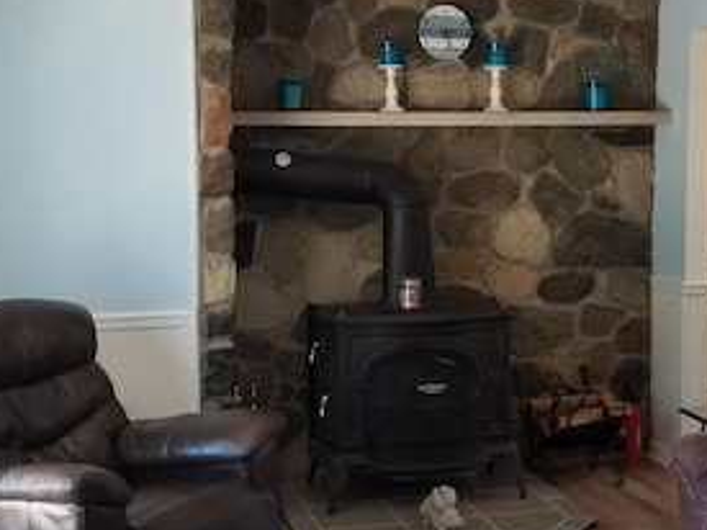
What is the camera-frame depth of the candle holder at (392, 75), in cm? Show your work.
Edges: (391, 39), (392, 112)
Real size across the view: about 30.0 cm
Size in the image = sqrt((392 - 391)^2 + (112 - 39)^2) = 73 px
Focal length: about 1240 px
Depth = focal length * real size / size in the image = 1240 * 30.0 / 73 = 509.6 cm
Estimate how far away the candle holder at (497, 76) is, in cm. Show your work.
Edges: (498, 41), (495, 111)
Real size across the view: about 30.2 cm
Size in the image = sqrt((498 - 495)^2 + (111 - 41)^2) = 70 px
Depth = focal length * real size / size in the image = 1240 * 30.2 / 70 = 535.0 cm
